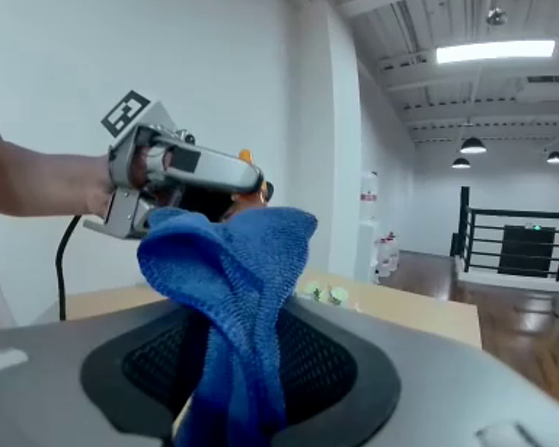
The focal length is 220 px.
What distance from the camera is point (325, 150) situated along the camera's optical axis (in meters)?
1.317

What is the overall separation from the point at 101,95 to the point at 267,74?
0.917 meters

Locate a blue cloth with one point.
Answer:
(238, 315)

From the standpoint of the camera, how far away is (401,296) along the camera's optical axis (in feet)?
2.602

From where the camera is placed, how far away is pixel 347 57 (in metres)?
1.402

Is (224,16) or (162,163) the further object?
(224,16)

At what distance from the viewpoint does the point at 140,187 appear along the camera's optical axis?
18.0cm

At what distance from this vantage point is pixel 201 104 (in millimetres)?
833

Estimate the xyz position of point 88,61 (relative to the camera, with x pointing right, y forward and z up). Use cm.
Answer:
(-64.1, 44.6, 53.6)

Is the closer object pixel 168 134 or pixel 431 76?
pixel 168 134

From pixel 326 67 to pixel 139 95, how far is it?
57.22 inches

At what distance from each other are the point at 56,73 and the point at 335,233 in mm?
1574

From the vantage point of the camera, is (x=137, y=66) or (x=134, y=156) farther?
(x=137, y=66)

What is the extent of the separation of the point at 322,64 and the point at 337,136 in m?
0.506

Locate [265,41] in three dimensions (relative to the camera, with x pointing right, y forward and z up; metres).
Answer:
(-0.048, 1.057, 1.092)

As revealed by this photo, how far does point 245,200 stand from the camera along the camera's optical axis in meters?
0.173

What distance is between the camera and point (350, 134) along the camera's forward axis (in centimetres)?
146.7

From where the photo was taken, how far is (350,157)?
149.1cm
